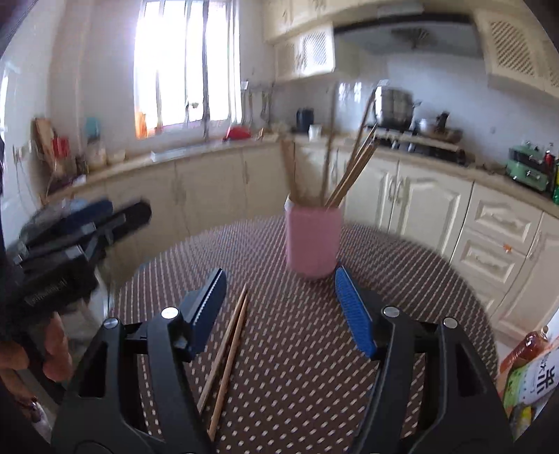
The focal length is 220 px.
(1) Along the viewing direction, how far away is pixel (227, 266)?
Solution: roughly 35 centimeters
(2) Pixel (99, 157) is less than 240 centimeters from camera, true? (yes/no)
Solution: yes
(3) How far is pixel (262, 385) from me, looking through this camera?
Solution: roughly 17 centimeters
